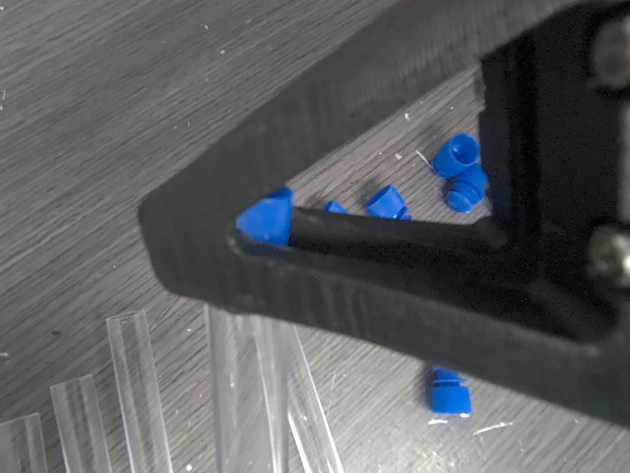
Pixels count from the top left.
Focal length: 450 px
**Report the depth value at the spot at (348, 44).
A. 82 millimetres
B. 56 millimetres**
B.

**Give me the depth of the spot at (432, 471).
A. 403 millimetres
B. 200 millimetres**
B.

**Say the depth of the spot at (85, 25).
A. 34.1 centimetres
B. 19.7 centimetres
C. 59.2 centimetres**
B.

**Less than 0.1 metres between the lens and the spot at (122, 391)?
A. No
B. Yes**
A.

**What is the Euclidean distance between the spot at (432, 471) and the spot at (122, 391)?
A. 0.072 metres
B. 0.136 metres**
B.

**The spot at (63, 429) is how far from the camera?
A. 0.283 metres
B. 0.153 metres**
B.

